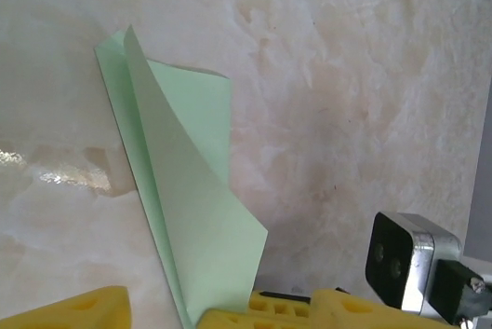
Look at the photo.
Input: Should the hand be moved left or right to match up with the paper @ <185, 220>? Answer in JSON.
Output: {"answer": "left"}
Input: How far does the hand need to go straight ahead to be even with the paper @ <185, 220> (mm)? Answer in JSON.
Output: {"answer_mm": 67}
